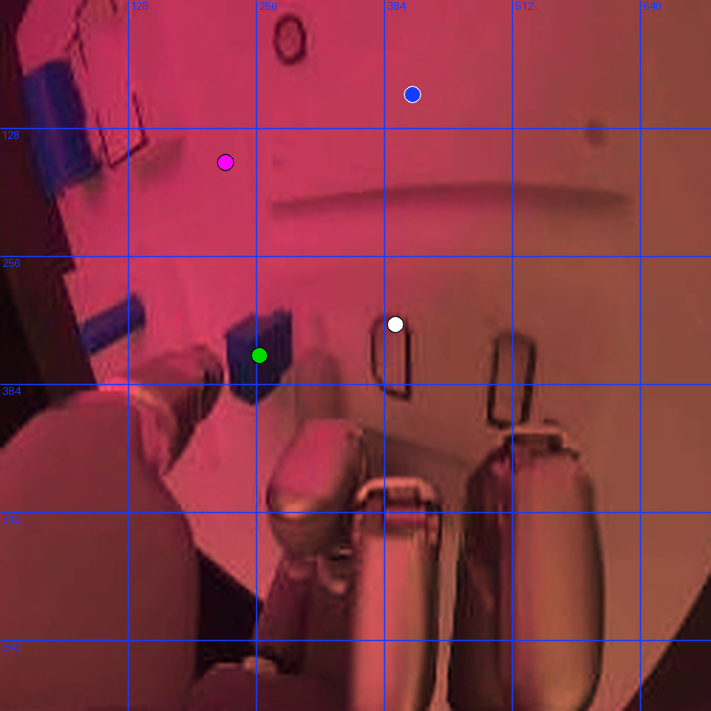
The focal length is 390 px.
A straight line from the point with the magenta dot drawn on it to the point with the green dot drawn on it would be 0.064 metres long.
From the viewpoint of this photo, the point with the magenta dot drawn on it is 0.141 metres away.
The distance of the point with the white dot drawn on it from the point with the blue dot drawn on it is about 0.053 metres.
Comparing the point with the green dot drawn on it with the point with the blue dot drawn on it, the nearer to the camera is the point with the blue dot drawn on it.
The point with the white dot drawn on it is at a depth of 0.123 metres.
